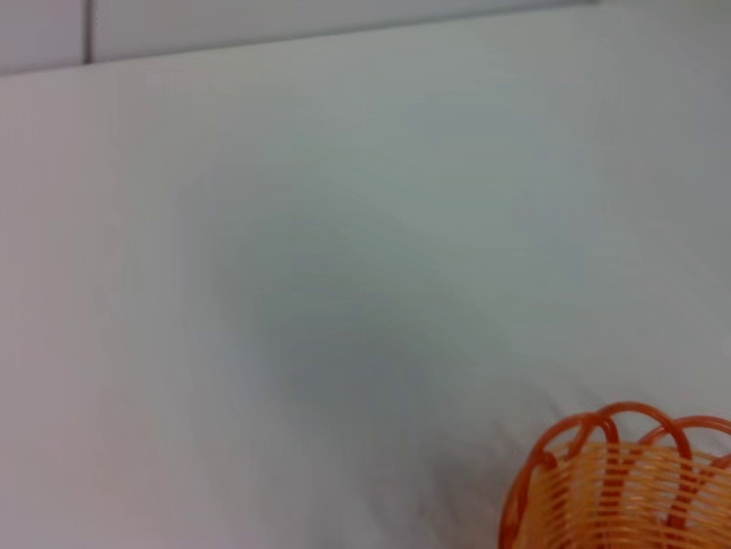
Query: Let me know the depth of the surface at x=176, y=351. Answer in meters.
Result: Roughly 0.267m.
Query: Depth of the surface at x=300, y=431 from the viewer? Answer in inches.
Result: Roughly 10.2in.
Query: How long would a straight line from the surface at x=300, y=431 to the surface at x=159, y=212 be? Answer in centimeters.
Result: Roughly 12.0cm.
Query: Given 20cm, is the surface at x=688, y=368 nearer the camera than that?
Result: No.
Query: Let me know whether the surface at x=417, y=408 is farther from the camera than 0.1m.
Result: Yes.
